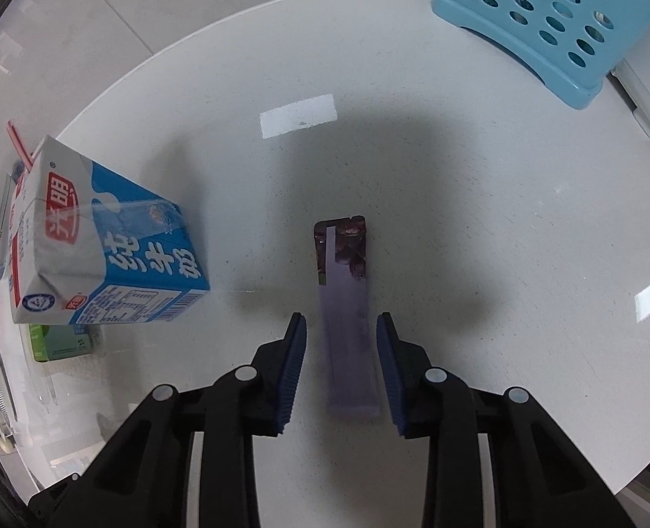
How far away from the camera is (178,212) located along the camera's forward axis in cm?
15.9

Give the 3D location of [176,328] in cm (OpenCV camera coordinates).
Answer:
(-9.4, 4.1, 15.5)

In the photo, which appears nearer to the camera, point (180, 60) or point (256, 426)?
point (256, 426)

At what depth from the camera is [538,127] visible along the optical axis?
0.416ft

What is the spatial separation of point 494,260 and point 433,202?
0.045 metres

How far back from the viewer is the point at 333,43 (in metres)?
0.159

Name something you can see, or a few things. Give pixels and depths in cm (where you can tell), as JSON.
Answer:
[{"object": "table", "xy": [518, 253], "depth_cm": 12.4}, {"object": "light blue perforated basket", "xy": [541, 22]}, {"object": "flat purple wrapper", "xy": [346, 321], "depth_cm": 13.2}]

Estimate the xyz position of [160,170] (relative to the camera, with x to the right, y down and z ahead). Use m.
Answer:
(-0.123, -0.067, 0.172)

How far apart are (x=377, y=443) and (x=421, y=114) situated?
0.189 meters

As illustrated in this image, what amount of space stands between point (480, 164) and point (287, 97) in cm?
12.8

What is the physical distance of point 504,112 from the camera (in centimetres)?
13.2

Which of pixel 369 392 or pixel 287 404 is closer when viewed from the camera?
pixel 287 404

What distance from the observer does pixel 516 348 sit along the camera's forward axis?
0.391ft

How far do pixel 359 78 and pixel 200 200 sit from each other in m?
0.128

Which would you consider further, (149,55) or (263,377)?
(149,55)

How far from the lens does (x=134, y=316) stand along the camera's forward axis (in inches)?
4.60

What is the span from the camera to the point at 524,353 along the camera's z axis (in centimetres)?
11.8

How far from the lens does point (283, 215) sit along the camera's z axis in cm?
14.9
